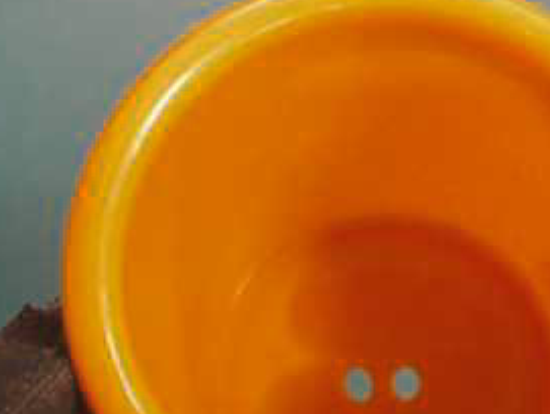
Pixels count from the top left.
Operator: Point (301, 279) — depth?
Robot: 0.155 m
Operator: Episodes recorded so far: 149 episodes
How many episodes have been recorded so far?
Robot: So far, 149 episodes have been recorded.
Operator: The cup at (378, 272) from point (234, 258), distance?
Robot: 0.018 m
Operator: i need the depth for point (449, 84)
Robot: 0.132 m
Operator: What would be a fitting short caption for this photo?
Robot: Looking into an orange container
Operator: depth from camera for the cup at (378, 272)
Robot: 0.155 m
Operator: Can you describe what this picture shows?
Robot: It shows a close-up view into a glossy, round orange container with two small grey dots low in the view, against a grey background with something dark brown at the lower left.
